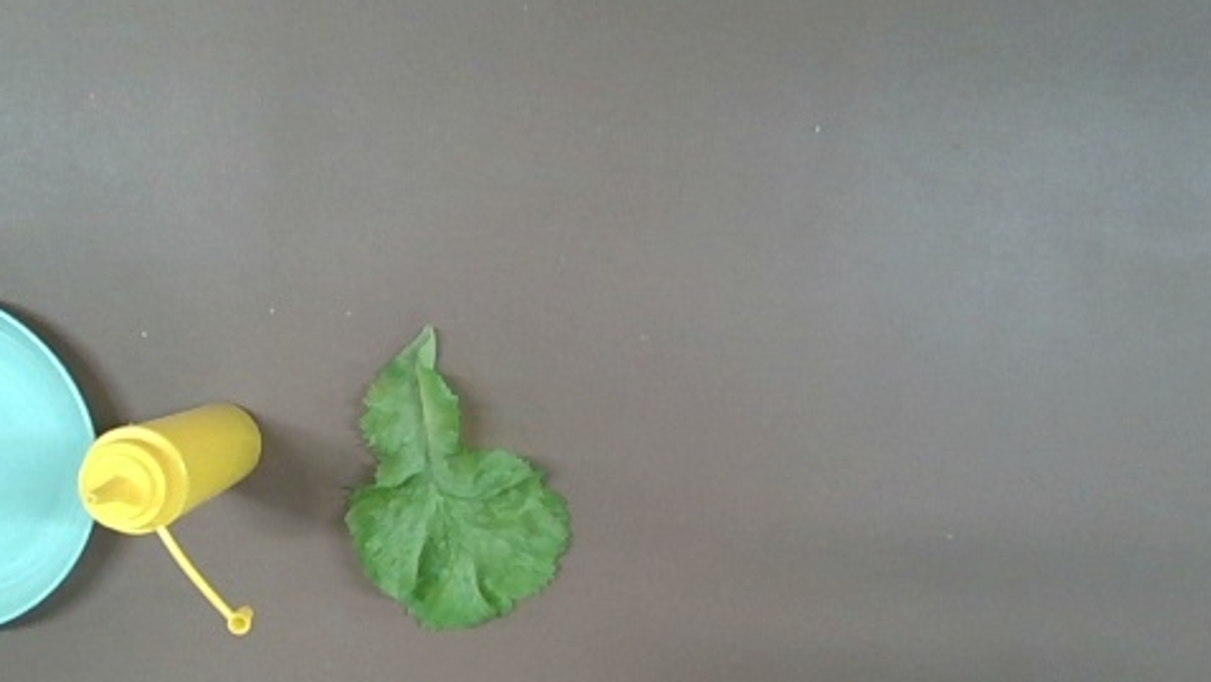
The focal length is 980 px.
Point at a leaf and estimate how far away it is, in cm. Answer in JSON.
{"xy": [462, 531], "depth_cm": 56.2}
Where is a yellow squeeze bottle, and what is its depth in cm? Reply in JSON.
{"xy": [153, 470], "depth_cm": 41.6}
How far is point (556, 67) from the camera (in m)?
0.527
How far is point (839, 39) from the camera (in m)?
0.523
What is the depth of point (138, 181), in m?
0.539
